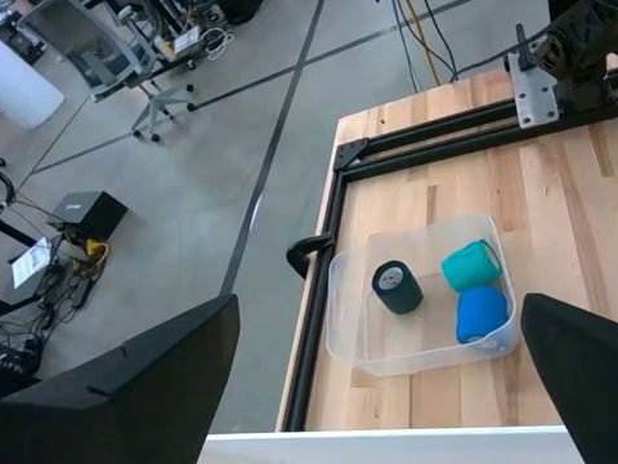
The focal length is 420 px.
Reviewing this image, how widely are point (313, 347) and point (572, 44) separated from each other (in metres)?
0.47

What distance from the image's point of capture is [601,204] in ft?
1.46

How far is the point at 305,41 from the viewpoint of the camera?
3.32m

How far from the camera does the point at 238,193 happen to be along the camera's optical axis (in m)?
2.55

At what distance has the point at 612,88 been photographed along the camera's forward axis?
20.11 inches

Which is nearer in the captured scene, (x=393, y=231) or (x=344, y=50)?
(x=393, y=231)

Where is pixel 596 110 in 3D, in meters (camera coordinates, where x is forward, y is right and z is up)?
(0.501, 0.368, 0.156)

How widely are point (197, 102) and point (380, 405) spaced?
3631mm

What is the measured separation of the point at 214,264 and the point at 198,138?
4.519ft

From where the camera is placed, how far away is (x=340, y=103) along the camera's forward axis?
8.326 feet

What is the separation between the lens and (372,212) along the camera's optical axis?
631mm

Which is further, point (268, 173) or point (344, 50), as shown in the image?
point (344, 50)

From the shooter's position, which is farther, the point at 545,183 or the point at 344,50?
the point at 344,50

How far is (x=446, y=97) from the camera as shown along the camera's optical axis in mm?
690

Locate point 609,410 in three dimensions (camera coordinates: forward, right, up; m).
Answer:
(0.071, 0.056, -0.033)

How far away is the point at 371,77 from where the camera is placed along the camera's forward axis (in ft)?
8.29

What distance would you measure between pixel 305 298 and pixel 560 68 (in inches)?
17.21

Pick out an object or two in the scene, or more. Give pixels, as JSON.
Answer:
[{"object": "clear tub", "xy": [354, 328]}]
